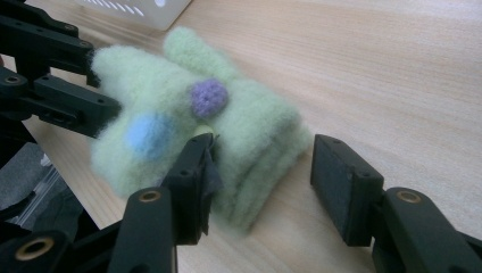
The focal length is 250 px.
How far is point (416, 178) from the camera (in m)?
0.097
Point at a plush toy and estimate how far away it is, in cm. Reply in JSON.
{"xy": [183, 93], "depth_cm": 9.2}
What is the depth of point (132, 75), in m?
0.104
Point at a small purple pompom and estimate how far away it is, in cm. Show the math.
Pixel: (208, 90)
Opposite edges: (209, 79), (209, 116)
Apparent span = 116 − 79 = 37 px
True span ≈ 1.4 cm
Distance = focal length × true span ÷ apparent span = 250 × 1.4 ÷ 37 = 9.5 cm
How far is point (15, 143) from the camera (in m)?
1.316
